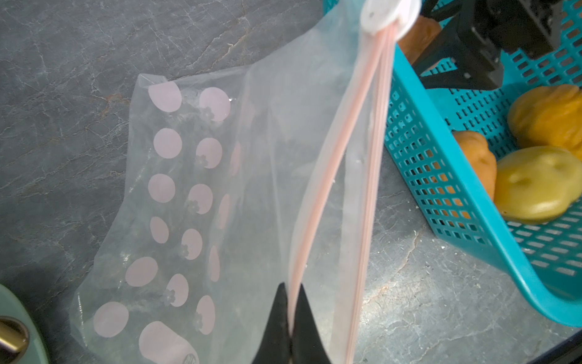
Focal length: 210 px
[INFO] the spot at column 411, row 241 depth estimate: 23.0 centimetres
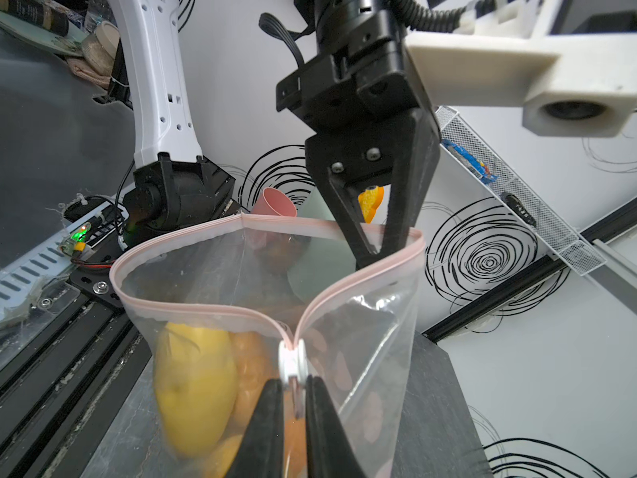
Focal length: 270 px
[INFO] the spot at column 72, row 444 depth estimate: 21.5 centimetres
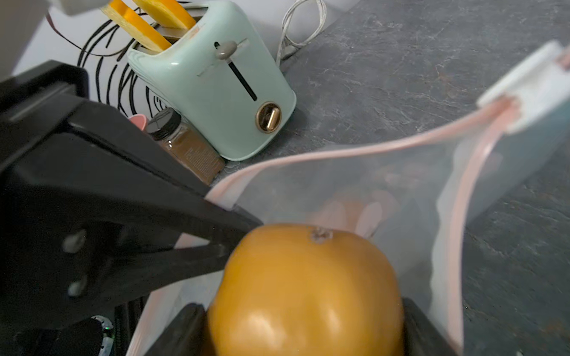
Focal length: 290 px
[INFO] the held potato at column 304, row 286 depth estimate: 7.2 centimetres
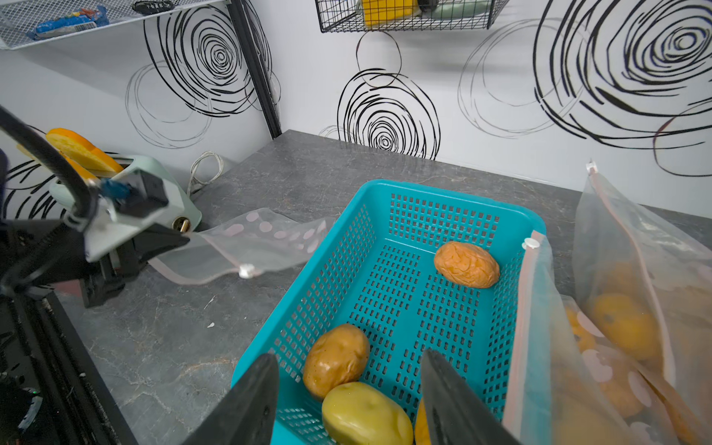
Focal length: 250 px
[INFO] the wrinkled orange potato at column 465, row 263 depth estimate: 36.0 centimetres
